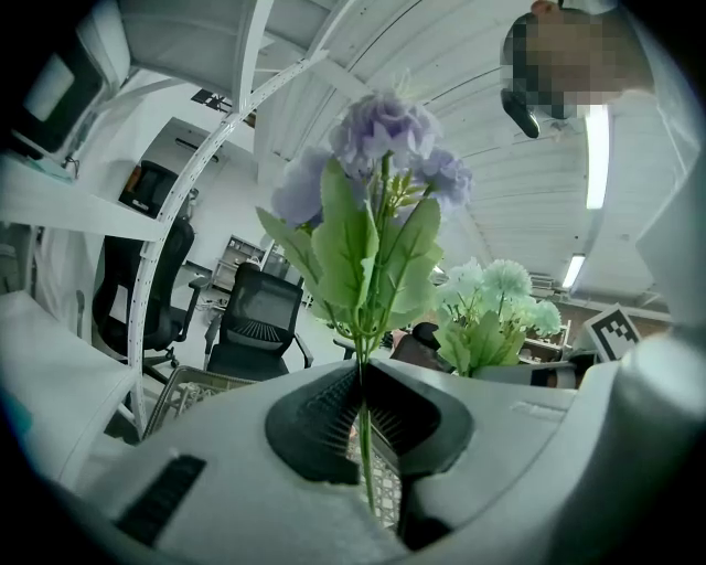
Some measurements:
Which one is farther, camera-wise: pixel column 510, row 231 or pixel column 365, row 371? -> pixel column 510, row 231
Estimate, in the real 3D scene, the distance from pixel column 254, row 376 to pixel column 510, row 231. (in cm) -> about 367 cm
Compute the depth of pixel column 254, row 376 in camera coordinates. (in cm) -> about 76 cm
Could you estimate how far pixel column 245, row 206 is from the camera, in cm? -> about 317 cm
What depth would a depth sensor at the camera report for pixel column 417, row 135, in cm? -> about 8 cm
